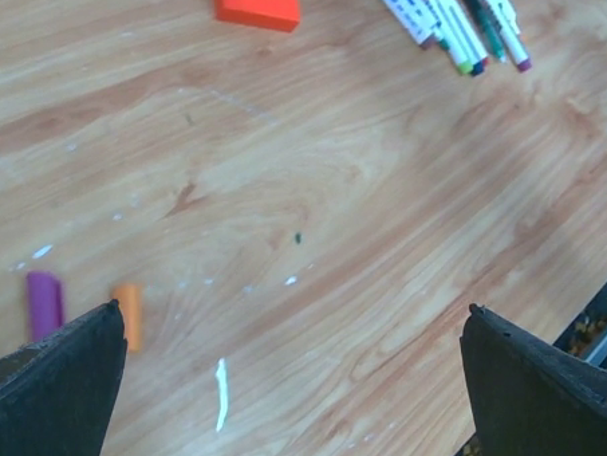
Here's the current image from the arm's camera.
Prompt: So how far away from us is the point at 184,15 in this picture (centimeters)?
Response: 33.5

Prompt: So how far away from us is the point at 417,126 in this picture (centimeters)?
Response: 39.7

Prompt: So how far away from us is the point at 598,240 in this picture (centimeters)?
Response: 45.3

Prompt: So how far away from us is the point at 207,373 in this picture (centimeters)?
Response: 27.8

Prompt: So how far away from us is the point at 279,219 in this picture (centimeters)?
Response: 32.4

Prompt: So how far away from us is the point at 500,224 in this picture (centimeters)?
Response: 40.6

